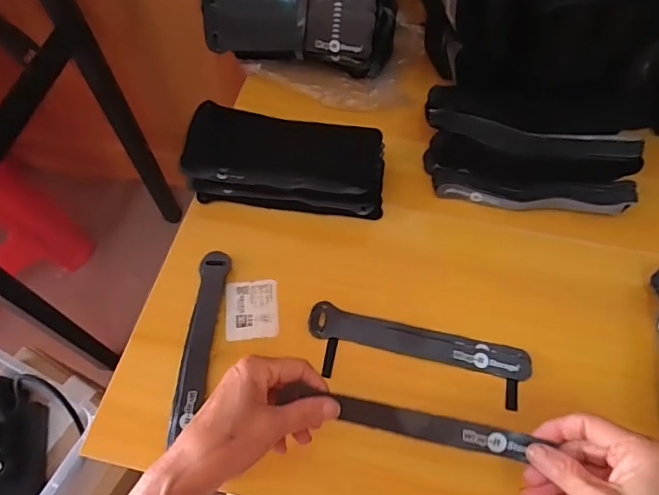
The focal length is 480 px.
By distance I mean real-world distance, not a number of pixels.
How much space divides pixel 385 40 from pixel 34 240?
31.92 inches

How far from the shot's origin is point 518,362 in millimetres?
422

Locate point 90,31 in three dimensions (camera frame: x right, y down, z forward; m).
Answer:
(-0.349, -0.316, 0.695)

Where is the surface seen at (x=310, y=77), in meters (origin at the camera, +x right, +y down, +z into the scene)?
(-0.023, -0.208, 0.584)

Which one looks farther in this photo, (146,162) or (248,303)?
(146,162)

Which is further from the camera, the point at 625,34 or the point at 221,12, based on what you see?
the point at 221,12

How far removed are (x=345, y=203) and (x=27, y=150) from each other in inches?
29.42

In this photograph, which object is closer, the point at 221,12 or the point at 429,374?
the point at 429,374

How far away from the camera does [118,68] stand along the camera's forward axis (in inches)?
29.75

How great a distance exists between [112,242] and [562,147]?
0.98 m

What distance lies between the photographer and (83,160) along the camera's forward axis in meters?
1.03

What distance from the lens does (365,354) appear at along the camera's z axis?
43.4cm

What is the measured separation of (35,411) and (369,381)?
44.2cm

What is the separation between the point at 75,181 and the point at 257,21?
0.67 meters

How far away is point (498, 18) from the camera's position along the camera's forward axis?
1.448 ft

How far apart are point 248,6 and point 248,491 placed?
0.51m

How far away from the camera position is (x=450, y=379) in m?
0.42

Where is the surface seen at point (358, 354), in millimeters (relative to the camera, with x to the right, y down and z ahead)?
(27, 97, 433)

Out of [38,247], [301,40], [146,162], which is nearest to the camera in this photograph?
[301,40]

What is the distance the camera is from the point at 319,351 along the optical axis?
1.411ft

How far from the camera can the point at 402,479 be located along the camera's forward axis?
0.47 m

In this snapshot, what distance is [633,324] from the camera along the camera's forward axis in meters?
0.46

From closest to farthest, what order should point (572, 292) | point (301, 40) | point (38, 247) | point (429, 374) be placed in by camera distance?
point (429, 374), point (572, 292), point (301, 40), point (38, 247)
